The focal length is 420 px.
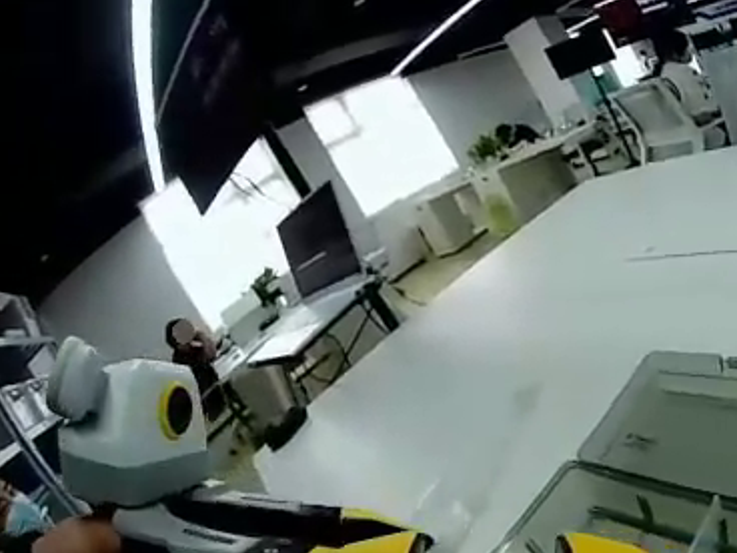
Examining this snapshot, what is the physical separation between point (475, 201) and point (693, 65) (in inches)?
123.15

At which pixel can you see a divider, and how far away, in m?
(705,541), 0.124 m

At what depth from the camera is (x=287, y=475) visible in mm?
572

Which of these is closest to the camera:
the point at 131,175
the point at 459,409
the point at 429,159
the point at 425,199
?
the point at 459,409

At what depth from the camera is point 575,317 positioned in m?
0.481

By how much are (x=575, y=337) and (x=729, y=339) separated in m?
0.188

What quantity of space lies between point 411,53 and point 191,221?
3.273 m

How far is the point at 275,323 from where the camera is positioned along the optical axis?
255.6 centimetres

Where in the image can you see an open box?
[655, 545]

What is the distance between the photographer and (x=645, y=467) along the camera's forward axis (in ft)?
0.640

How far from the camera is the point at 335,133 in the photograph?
5.036 m

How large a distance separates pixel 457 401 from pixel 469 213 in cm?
446.6

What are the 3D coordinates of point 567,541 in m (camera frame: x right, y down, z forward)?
(0.047, 0.066, 0.081)

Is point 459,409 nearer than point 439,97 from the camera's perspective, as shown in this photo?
Yes

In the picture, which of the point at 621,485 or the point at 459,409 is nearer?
the point at 621,485

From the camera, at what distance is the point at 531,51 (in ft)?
17.098

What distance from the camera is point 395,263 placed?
16.642 feet

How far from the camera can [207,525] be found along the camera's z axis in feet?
0.571

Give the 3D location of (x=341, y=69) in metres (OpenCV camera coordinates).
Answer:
(-0.457, -2.526, 4.740)
